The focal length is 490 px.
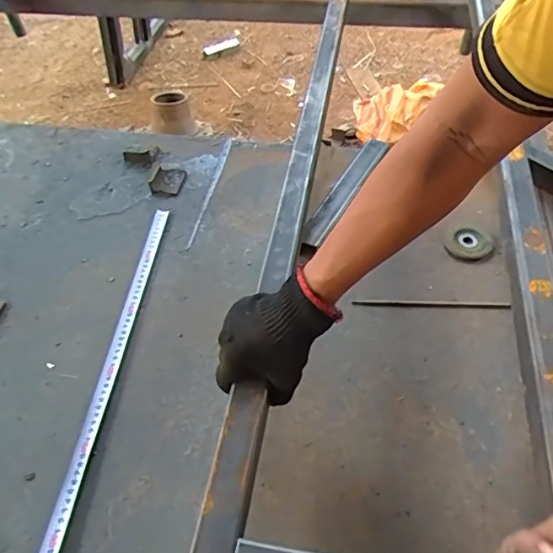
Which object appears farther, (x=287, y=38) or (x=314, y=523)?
(x=287, y=38)

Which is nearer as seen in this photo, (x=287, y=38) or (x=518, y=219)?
(x=518, y=219)

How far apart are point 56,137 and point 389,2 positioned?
89.5 centimetres

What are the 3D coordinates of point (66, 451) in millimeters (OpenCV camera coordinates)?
(-246, 204, 567)

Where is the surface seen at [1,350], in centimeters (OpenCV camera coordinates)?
(-36.7, 9.8, 64.8)

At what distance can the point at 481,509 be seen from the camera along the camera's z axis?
0.514 meters

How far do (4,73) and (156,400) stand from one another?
6.855ft

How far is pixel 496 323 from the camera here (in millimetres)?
649

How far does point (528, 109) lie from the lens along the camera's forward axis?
330 mm

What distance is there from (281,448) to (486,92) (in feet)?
1.369

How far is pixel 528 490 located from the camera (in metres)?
0.518

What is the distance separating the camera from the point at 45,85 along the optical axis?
6.857 feet

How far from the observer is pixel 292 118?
219.6 cm

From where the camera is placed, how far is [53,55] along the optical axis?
85.26 inches

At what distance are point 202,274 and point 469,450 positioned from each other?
1.380 feet

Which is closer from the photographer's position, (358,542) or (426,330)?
(358,542)

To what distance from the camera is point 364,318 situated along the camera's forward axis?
26.20 inches

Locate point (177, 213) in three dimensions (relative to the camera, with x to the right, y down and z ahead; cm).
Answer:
(-16.2, -10.3, 79.5)

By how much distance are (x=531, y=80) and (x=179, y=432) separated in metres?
0.493

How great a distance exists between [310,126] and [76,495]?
23.78 inches

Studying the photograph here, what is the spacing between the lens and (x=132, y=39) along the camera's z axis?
87.73 inches

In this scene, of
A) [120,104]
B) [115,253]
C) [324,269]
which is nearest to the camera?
[324,269]

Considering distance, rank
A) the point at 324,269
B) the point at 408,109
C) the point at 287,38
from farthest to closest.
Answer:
the point at 287,38, the point at 408,109, the point at 324,269
